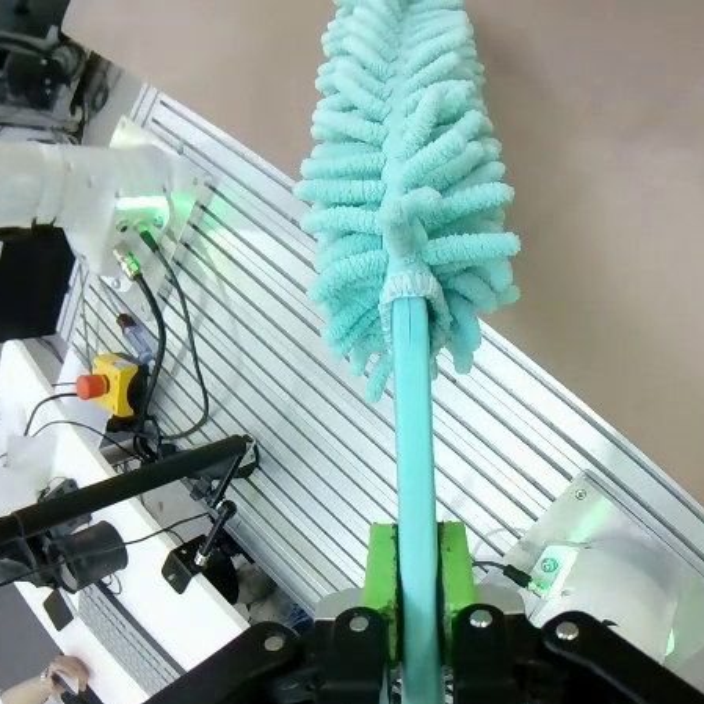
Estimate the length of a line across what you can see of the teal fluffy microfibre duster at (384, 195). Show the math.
True span ≈ 5.4 cm
Endpoints: (313, 207), (500, 178)
Apparent span = √((500 - 313)² + (207 - 178)²) = 189 px
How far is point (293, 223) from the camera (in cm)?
64.2
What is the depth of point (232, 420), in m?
0.75
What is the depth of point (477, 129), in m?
0.15
